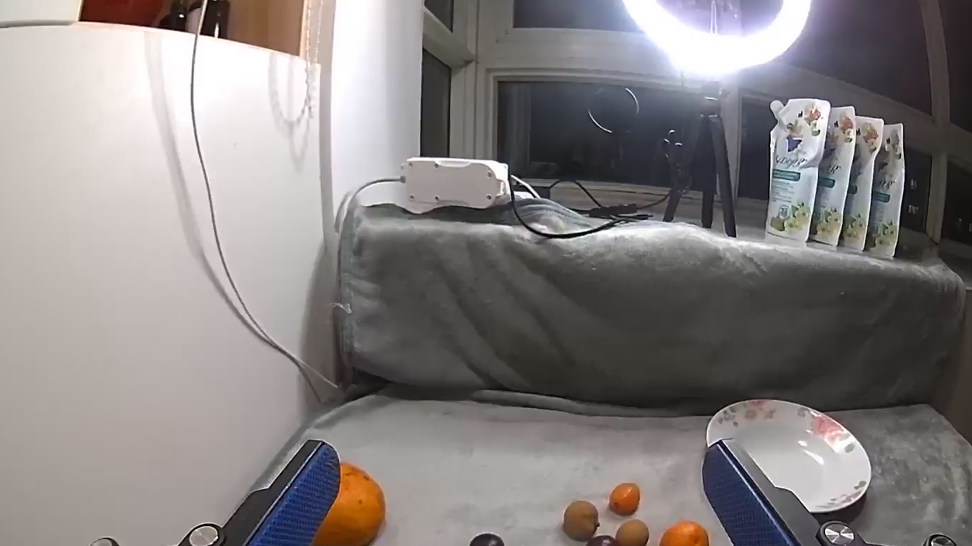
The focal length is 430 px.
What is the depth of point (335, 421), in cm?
42.2
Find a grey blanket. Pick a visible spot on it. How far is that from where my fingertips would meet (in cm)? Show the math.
Where the fingertips would meet: at (522, 429), depth ≈ 13.1 cm
Grey blanket: at (454, 299), depth ≈ 45.6 cm
Ahead = object depth - fingertip depth = 45.6 - 13.1 = 32.5 cm
Right of the fingertips ≈ -7.3 cm
Down from the fingertips ≈ -5.4 cm
Straight-line distance = sqrt(ahead^2 + right^2 + down^2) = sqrt(32.5^2 + (-7.3)^2 + (-5.4)^2) = 33.7 cm
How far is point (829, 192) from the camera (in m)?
0.53
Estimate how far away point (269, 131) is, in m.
0.32
